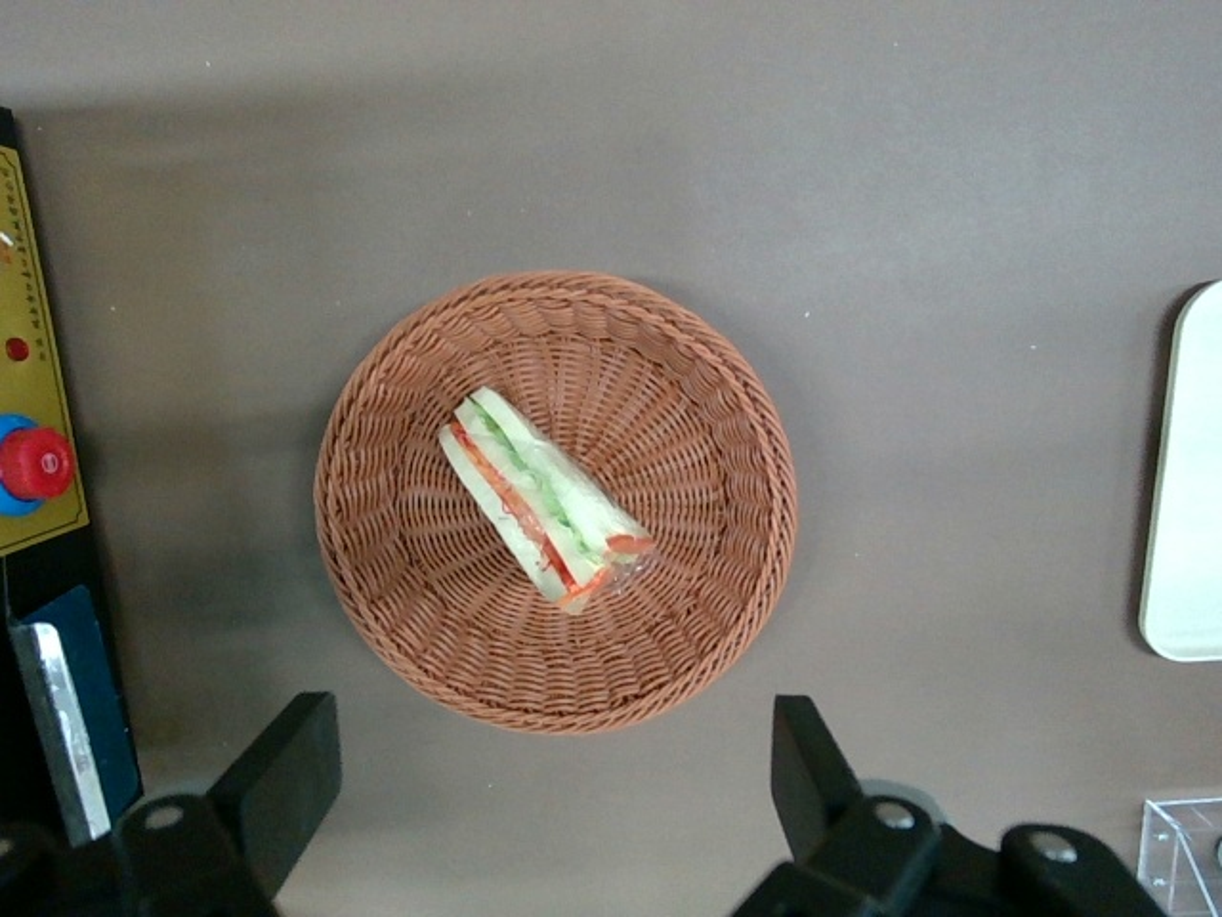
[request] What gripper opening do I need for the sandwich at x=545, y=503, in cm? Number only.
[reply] 5.4
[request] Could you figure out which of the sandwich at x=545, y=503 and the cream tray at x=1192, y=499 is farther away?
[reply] cream tray
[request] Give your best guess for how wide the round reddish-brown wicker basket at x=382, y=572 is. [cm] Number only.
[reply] 29.2
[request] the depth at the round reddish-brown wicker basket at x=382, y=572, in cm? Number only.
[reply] 47.9
